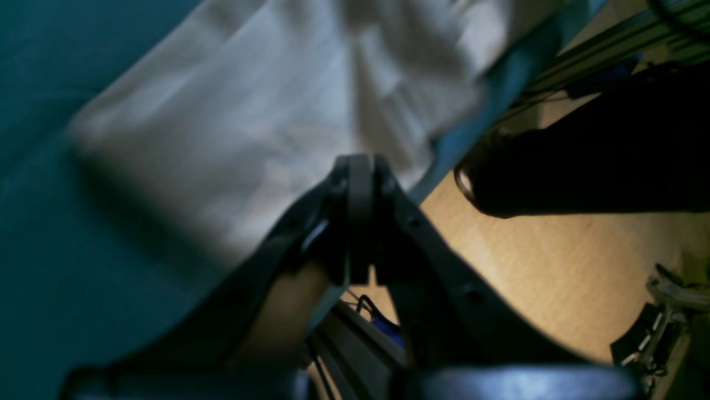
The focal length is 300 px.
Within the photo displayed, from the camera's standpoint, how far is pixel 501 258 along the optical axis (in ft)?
3.854

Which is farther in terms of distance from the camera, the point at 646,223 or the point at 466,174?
the point at 646,223

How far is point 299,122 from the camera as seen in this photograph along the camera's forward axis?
0.192 m

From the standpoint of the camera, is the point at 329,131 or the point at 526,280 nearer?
the point at 329,131

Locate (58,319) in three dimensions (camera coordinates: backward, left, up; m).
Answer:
(-0.149, 0.152, -0.058)

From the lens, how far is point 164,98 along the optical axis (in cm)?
16.8

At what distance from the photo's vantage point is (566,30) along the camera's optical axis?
0.921 ft

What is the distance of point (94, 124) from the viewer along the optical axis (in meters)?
0.157

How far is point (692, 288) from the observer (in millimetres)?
1280

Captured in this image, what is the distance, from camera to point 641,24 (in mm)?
549

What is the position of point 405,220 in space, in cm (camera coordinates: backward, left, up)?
(-8.5, -1.3, -0.5)

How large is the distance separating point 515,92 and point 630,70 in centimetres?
62.5

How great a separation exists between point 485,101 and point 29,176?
0.942 ft

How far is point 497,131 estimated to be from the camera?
997 millimetres

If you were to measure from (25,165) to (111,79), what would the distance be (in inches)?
2.37

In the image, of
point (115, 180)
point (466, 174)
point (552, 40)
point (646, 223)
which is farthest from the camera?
point (646, 223)

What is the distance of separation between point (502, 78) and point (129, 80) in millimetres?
257

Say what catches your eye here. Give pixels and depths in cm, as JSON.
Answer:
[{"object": "pale shirt", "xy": [250, 110], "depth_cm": 18.3}]
